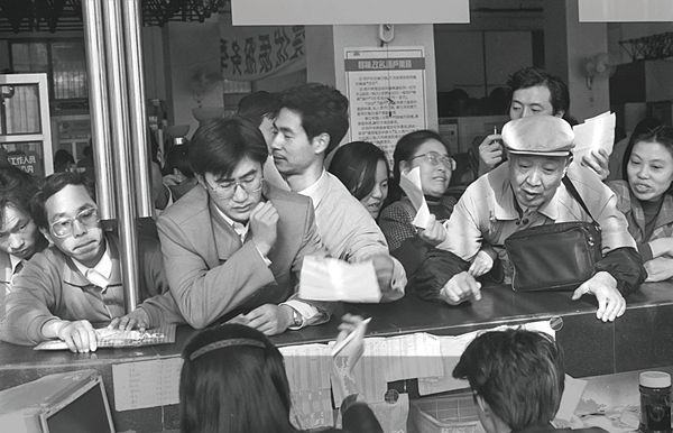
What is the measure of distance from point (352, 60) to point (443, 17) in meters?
1.46

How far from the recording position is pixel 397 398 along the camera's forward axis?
1895mm

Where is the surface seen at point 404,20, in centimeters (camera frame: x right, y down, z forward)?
(23, -66, 274)

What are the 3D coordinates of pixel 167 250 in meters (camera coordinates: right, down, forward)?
(-0.41, 0.08, 1.97)

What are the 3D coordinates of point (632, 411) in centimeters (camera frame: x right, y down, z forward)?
(75, 50, 208)

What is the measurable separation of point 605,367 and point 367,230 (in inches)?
27.7

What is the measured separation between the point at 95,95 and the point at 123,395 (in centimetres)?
67

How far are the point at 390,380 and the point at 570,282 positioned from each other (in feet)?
1.79

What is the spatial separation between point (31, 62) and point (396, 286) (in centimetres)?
932

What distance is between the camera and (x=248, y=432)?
1.38 metres

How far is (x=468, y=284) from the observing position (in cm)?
206

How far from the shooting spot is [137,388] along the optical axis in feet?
5.86

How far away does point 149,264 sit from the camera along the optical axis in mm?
2092

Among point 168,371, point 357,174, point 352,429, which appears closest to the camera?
point 352,429

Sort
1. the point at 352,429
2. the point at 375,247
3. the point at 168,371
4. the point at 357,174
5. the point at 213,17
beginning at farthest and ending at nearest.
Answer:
1. the point at 213,17
2. the point at 357,174
3. the point at 375,247
4. the point at 168,371
5. the point at 352,429

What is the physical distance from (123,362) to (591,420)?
3.75 feet

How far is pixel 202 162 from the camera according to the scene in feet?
6.56

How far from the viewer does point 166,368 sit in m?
1.79

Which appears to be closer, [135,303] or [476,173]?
[135,303]

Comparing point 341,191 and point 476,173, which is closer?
point 341,191

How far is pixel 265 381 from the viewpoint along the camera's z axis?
1413 millimetres

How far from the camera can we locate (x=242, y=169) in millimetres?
1993

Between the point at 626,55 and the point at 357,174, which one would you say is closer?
the point at 357,174
